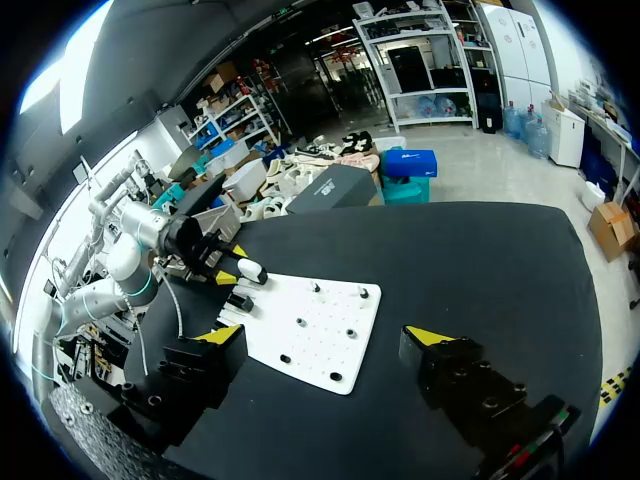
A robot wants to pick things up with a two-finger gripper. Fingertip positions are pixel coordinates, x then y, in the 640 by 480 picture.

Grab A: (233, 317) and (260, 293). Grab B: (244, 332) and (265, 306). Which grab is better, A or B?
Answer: A

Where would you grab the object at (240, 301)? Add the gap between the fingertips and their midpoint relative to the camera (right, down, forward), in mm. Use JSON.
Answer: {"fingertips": [[234, 318], [255, 295]], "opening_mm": 59, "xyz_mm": [-145, 102, 356]}

